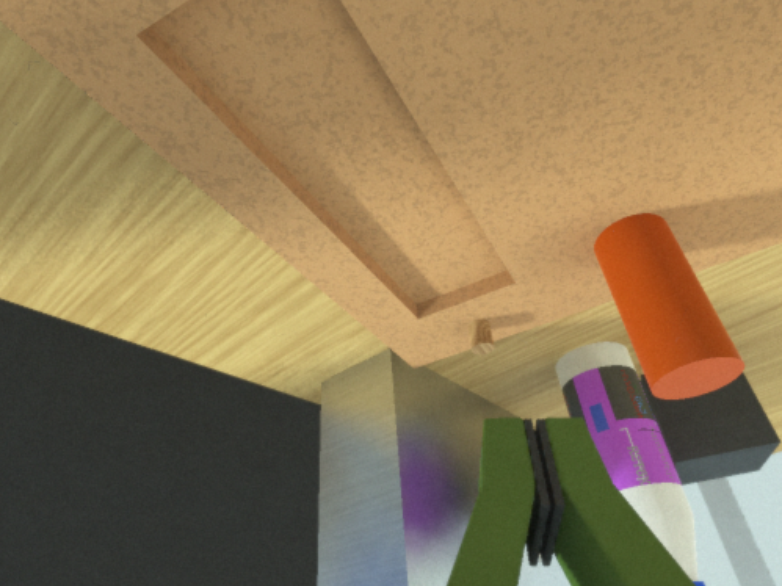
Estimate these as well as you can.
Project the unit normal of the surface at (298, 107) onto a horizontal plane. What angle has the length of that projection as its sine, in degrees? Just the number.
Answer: 0
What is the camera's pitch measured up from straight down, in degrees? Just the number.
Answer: 53
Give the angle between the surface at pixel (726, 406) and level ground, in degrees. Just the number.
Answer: 90
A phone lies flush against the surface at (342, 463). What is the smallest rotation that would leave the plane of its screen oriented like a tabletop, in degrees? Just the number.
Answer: 90
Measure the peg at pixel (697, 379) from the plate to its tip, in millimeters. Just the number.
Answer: 61
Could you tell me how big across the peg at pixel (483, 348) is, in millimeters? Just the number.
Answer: 10
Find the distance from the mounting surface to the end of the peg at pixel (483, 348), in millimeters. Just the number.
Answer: 13
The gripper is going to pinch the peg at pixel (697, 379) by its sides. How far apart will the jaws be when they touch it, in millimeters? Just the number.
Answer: 29
